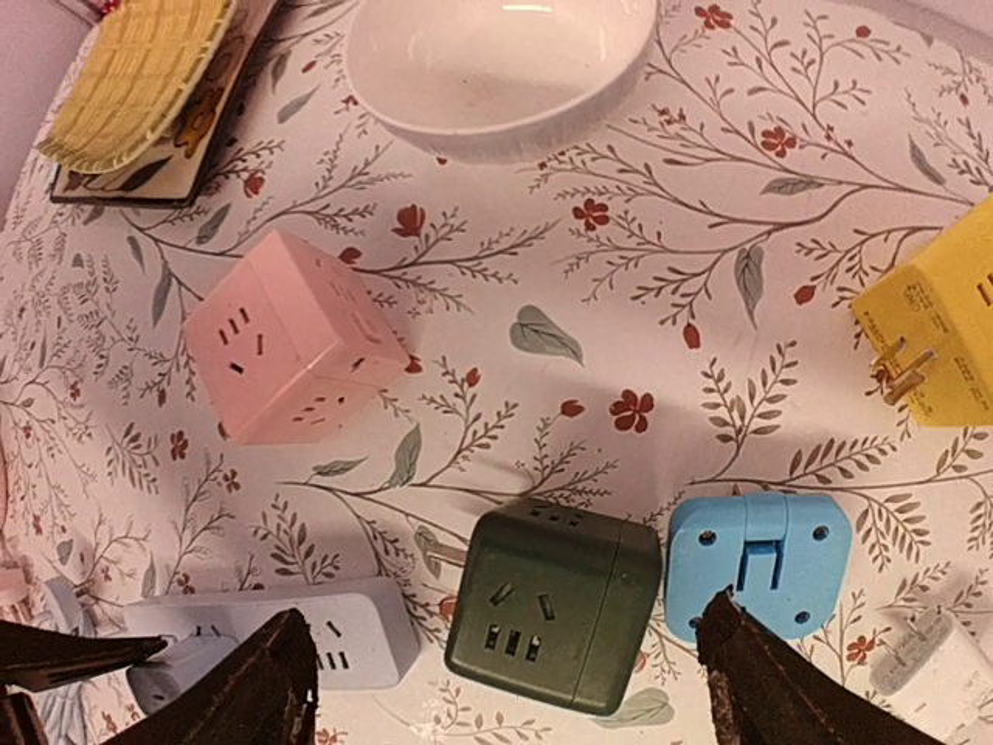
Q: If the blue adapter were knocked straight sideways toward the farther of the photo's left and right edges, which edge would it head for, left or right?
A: left
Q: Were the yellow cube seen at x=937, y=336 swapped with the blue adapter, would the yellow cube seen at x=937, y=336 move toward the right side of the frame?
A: no
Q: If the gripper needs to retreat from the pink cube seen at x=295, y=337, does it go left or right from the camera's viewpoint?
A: right
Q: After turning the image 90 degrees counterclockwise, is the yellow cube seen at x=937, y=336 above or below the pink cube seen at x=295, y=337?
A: above
